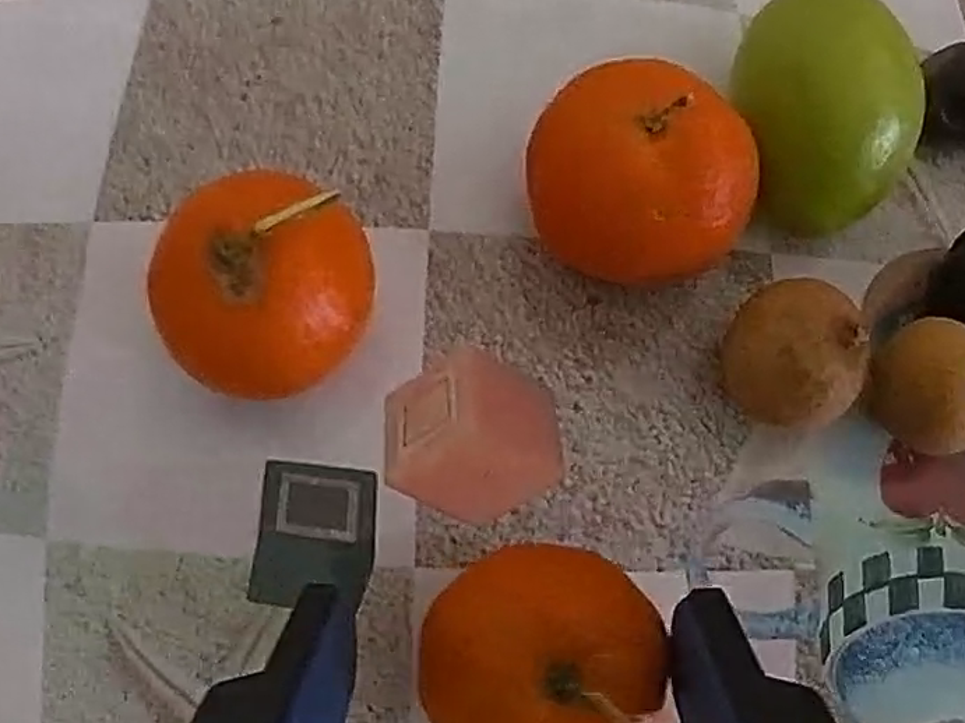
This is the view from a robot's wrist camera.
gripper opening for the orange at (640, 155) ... 3.9 cm
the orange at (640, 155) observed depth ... 12.9 cm
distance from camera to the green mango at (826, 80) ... 13.7 cm
